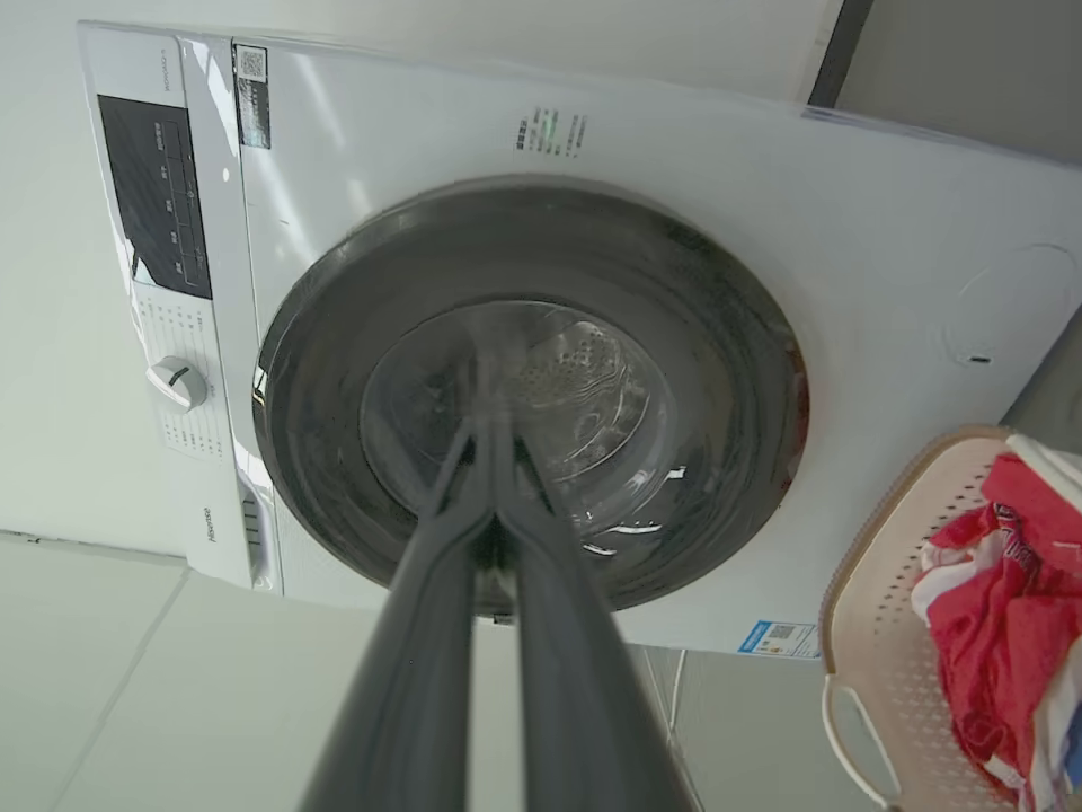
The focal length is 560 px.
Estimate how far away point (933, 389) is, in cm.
49.7
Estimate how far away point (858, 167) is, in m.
0.402
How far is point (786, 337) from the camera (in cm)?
42.6
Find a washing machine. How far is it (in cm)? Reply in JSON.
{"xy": [753, 285], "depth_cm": 40.6}
